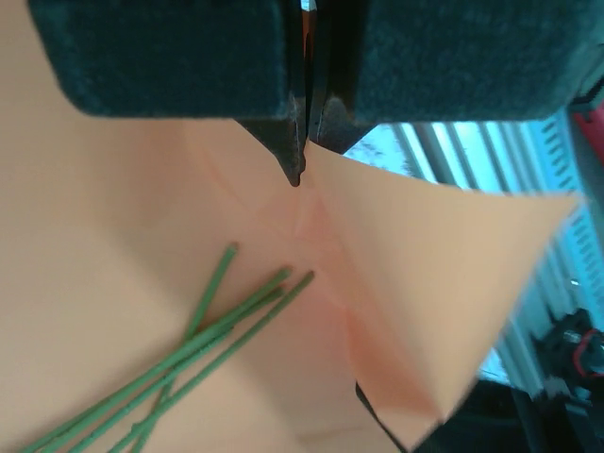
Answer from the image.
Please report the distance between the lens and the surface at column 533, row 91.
Approximately 0.033m
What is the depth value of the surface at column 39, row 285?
Approximately 0.189m
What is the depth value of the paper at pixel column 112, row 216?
Approximately 0.199m
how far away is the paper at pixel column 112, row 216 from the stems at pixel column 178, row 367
Approximately 0.095m
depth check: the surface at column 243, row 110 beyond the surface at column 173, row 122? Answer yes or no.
No
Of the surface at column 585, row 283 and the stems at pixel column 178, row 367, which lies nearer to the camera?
The stems at pixel column 178, row 367
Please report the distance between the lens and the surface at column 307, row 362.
Approximately 0.256m
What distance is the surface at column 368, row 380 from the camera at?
Approximately 0.204m
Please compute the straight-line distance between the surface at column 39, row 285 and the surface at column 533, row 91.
Approximately 0.224m
